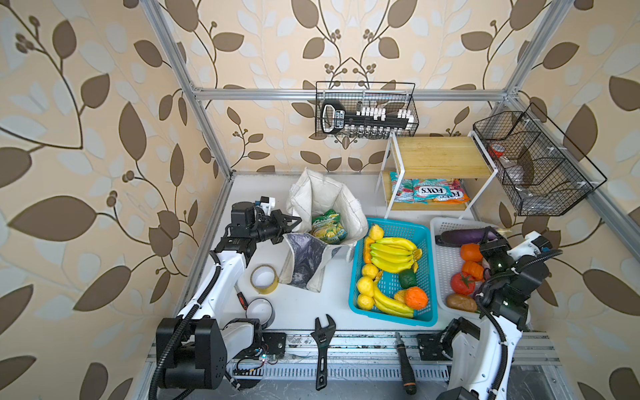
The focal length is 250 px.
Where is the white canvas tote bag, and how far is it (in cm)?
(334, 221), 91.2 cm
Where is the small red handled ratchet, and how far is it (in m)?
(243, 301), 0.833 m
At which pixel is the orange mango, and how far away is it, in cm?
(368, 240), 93.9 cm
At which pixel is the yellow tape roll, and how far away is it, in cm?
(270, 290), 87.8 cm
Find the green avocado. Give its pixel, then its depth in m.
(407, 279), 0.828 m
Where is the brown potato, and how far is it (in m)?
(459, 301), 0.787 m
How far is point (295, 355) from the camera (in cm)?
73.8
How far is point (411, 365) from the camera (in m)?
0.719
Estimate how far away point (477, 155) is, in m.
0.829
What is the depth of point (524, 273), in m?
0.523
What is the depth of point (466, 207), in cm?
89.0
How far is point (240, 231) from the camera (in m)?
0.639
